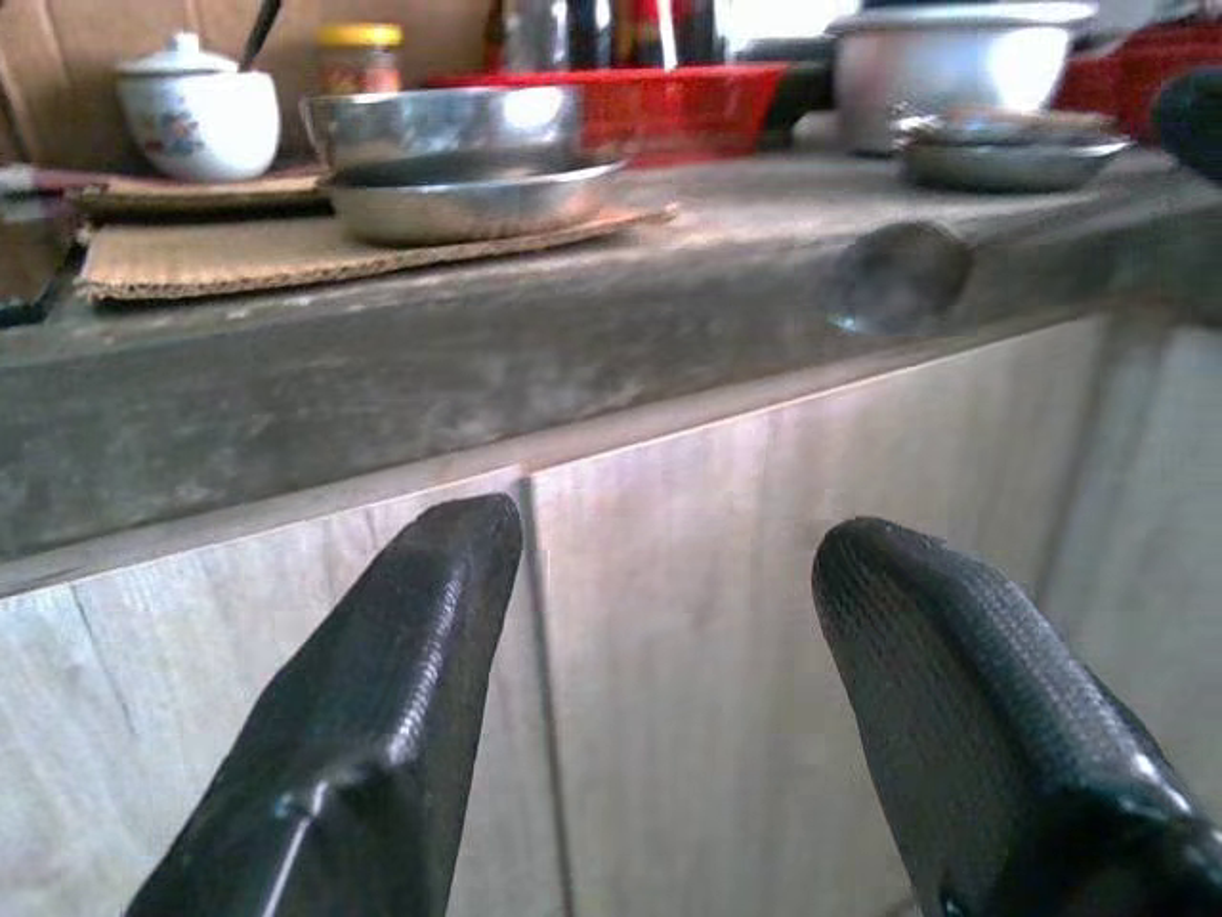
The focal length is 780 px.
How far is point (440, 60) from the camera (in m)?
0.812
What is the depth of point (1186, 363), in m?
0.574
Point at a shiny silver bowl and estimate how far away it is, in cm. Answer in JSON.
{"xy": [461, 195], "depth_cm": 35.2}
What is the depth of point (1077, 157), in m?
0.514
